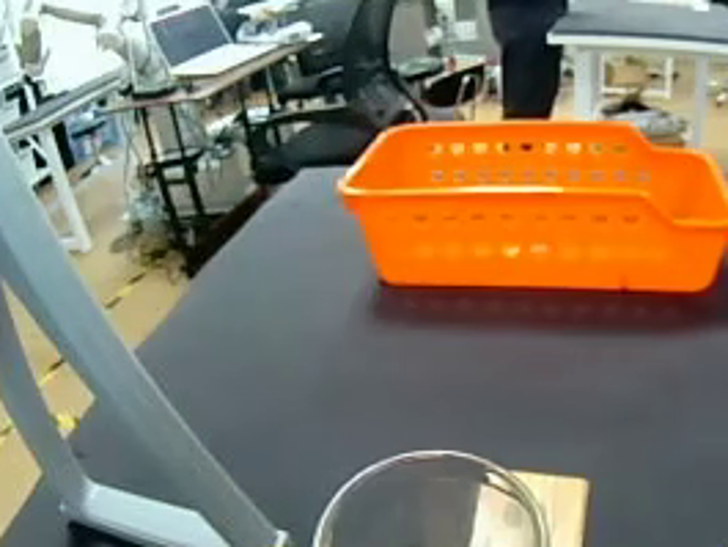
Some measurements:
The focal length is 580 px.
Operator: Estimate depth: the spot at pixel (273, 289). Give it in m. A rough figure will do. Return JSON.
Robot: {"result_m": 0.5}
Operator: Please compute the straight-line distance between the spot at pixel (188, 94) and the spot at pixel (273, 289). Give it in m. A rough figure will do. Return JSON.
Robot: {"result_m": 1.5}
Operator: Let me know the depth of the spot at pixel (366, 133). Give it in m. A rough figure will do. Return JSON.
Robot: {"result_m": 1.7}
